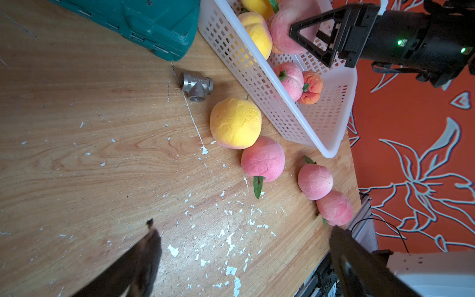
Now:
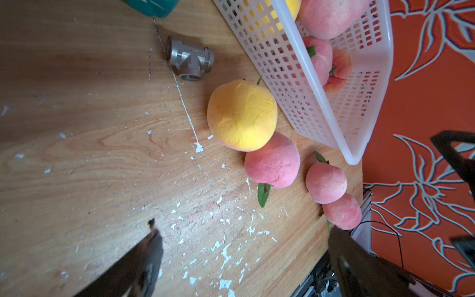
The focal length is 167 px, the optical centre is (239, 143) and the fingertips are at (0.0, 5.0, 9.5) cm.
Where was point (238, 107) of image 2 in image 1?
[231, 114]
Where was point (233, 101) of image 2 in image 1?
[227, 111]
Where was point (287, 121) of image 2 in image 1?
[275, 130]
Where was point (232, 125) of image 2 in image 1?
[228, 127]
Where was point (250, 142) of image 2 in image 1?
[242, 139]
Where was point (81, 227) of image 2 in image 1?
[121, 207]
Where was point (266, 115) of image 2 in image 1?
[252, 119]
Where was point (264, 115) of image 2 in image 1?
[250, 119]
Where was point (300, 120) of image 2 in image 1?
[284, 126]
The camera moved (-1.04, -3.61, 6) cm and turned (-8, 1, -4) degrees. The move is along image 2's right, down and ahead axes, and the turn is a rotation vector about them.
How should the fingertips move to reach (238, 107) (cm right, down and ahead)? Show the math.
In image 1: (231, 114)
Lens distortion: small
Corrected for the turn = (231, 114) rotated by (8, -1, 4) degrees = (231, 89)
Parallax in y = 89 − 107 = -18 px
Pixels from centre = 89 − 143 = -54 px
Depth = (focal length × move down − pixels from centre × move ahead) / parallax = (167 × (-3.61) − (-54) × 6) / (-18) = (-602.87 − (-324)) / (-18) = -278.87 / (-18) = 15.5 cm
Right of the camera = (x − centre x) × depth / focal length = (238 − 239) × 15.5 / 167 = -0.1 cm
Down from the camera = (y − centre y) × depth / focal length = (107 − 143) × 15.5 / 167 = -3.3 cm
Offset = (right, down, depth) − fingertips = (-0.1, -3.3, 15.5) − (0.0, 5.0, 9.5) = (-0.1, -8.3, 6.0) cm
Between the fingers? no
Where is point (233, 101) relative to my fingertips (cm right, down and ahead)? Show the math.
In image 1: (227, 111)
Lens distortion: small
Corrected for the turn = (227, 111) rotated by (8, -1, 4) degrees = (227, 85)
Parallax in y = 85 − 101 = -16 px
Pixels from centre = 85 − 143 = -58 px
Depth = (focal length × move down − pixels from centre × move ahead) / parallax = (167 × (-3.61) − (-58) × 6) / (-16) = (-602.87 − (-348)) / (-16) = -254.87 / (-16) = 15.9 cm
Right of the camera ≈ -0.6 cm
Down from the camera ≈ -3.8 cm
Offset = (right, down, depth) − fingertips = (-0.6, -3.8, 15.9) − (0.0, 5.0, 9.5) = (-0.6, -8.8, 6.4) cm
Between the fingers? no
